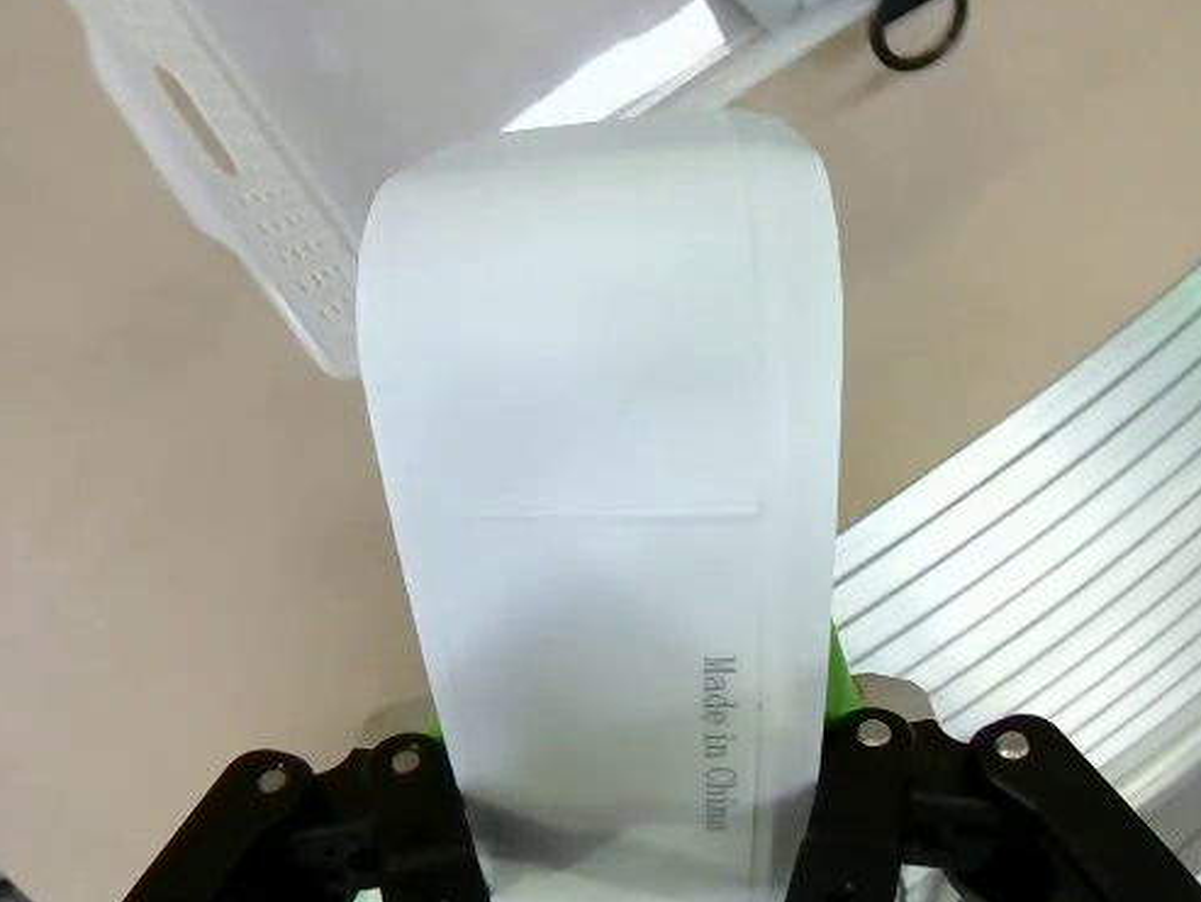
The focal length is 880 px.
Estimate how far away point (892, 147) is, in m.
0.34
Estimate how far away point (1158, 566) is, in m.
0.54
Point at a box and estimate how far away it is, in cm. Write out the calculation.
Position in the image: (602, 508)
Opposite edges: (393, 527), (836, 527)
Size in pixels = 836 − 393 = 443 px
Physical size ≈ 4.6 cm
Depth = focal length × physical size ÷ size in pixels = 880 × 4.6 ÷ 443 = 9.1 cm
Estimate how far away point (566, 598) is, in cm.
9.3
